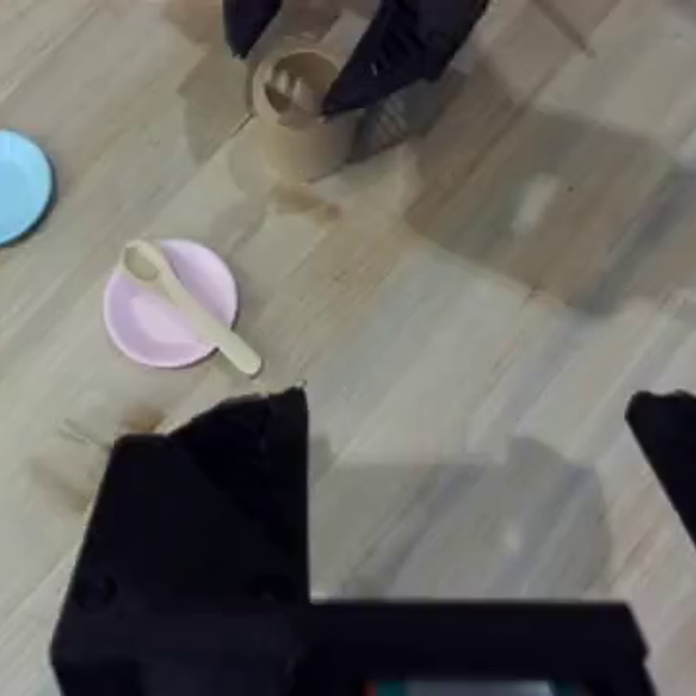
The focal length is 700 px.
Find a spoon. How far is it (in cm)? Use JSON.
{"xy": [145, 263], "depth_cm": 42.0}
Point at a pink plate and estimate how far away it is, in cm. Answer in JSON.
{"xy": [149, 331], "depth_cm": 42.0}
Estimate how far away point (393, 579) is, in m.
0.386
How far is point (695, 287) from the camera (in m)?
0.418
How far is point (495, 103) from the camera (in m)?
0.452
